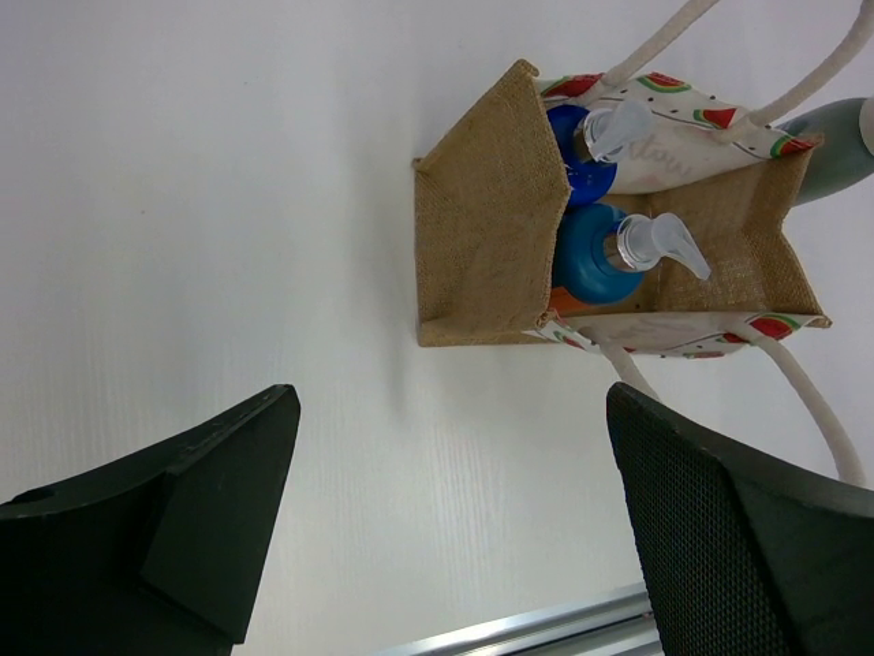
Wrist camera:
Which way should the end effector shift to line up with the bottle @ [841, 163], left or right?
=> right
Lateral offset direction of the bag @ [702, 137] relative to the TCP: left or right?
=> right
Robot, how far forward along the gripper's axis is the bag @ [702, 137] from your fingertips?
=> roughly 23.0 cm
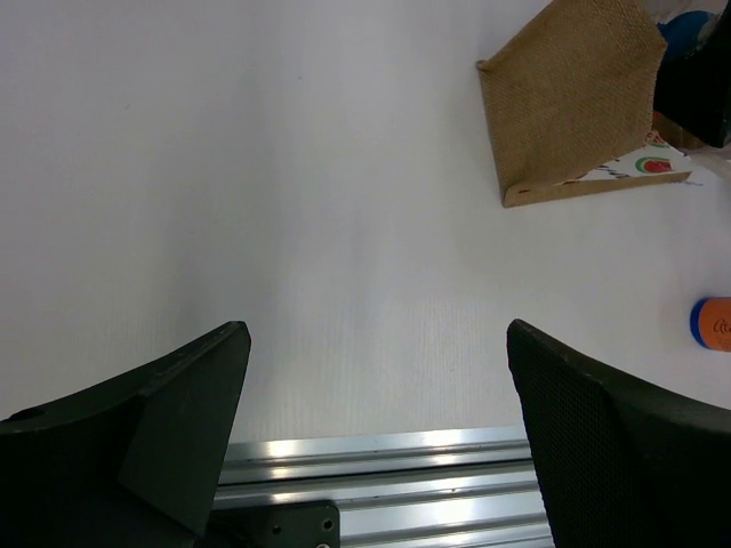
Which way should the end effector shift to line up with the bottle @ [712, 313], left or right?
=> right
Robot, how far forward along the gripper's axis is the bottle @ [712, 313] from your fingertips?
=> roughly 17.6 cm
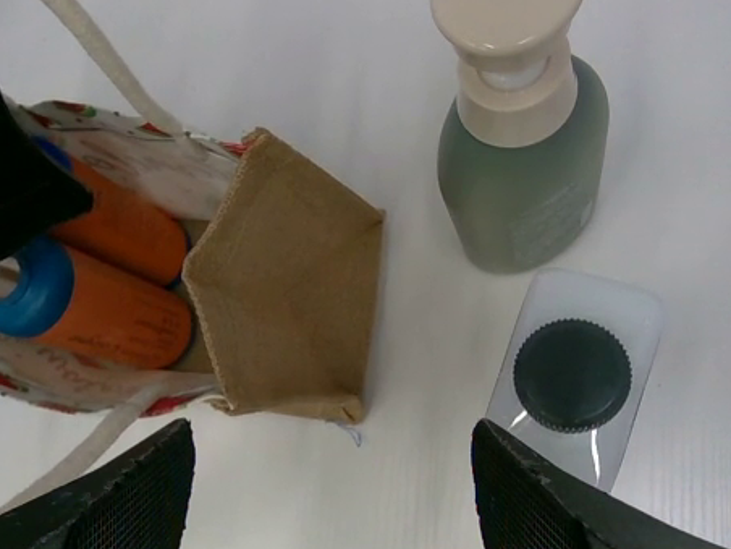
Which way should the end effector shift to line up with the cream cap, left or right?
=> right
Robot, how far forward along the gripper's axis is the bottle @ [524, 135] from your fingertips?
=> roughly 14.0 cm
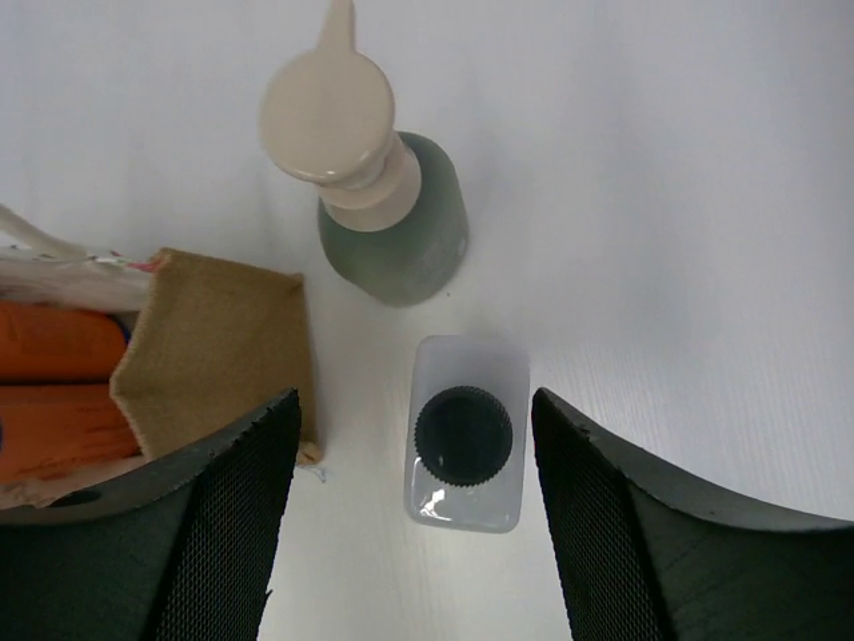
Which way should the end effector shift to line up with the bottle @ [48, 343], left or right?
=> left
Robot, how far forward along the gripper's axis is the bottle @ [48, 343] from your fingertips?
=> roughly 12.1 cm
